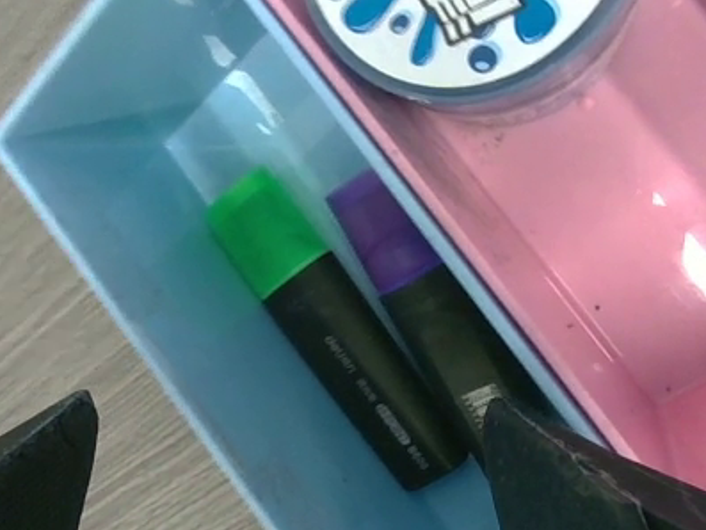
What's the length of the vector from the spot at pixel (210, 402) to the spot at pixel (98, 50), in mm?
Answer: 87mm
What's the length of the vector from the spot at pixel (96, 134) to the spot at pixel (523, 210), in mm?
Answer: 120mm
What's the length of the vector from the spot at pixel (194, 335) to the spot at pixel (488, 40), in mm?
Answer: 99mm
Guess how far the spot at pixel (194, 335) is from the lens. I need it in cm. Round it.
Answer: 18cm
